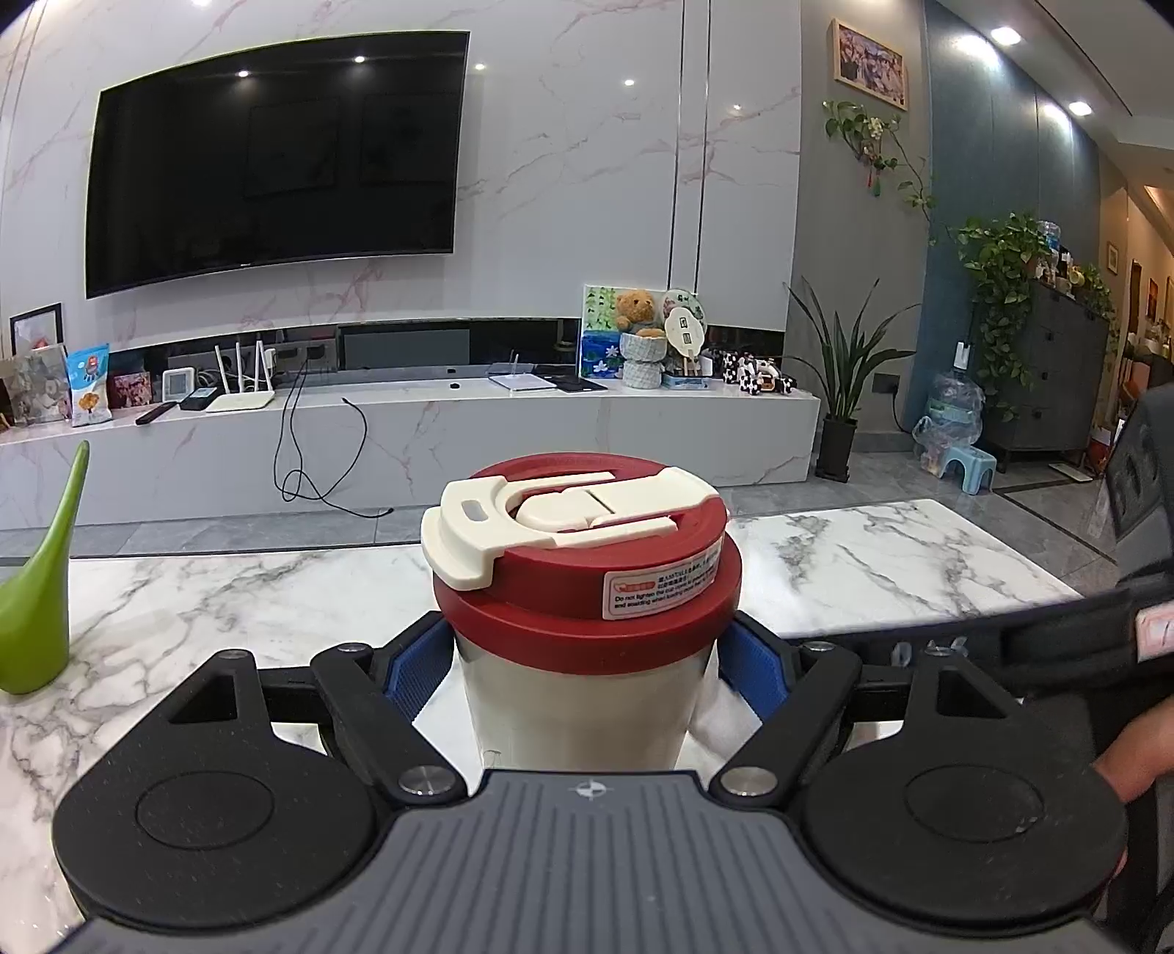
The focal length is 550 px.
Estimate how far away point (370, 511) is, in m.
1.387
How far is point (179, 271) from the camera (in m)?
1.112
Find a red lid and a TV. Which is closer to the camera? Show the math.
Red lid: pixel (540, 614), depth ≈ 10.3 cm
TV: pixel (303, 150), depth ≈ 110.5 cm
Compare the depths: 10.3 < 110.5
Answer: red lid
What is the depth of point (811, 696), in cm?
7.9
